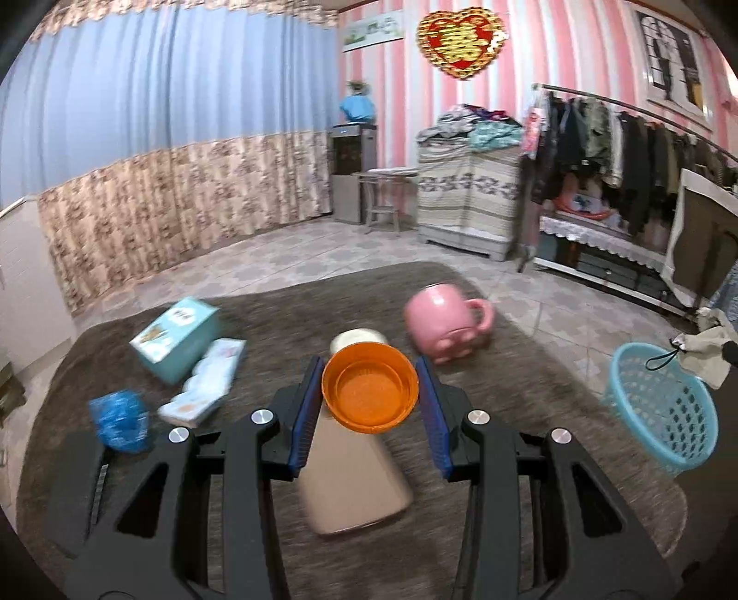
Input: What's the depth to the wipes pack seen at (208,388) (centimetres)? A rough figure will do. Leave out the unit.
Output: 27
Input: How far is the brown rug seen at (531,416) from where the picture was taken (centimetres)? A rough figure will do. Leave out the unit.
Output: 23
Input: Which of the tan phone case seen at (355,485) or the teal box seen at (178,337) is the shorter distance from the camera?
Output: tan phone case
Input: what depth is the pink mug seen at (443,323) at
Give it in centimetres. A rough figure will do. Leave out the unit.
Output: 30
Input: Depth of the orange plastic cup seen at (370,393) from the viewer (centimetres)? A rough figure will do. Leave out the unit.
Output: 12
Input: I'd like the distance from the camera to the point at (583,249). Give it in centimetres. A rough figure will do. Leave out the unit.
Output: 155
